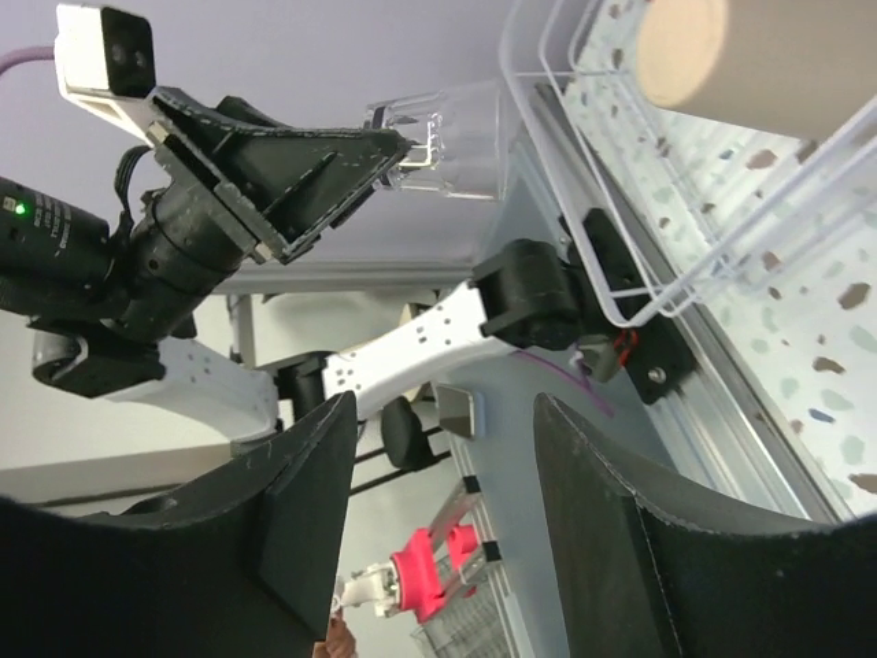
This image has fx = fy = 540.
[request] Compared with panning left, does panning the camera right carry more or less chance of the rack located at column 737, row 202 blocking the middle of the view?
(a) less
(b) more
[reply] (b)
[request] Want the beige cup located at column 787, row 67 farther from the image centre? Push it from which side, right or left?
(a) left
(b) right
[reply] (a)
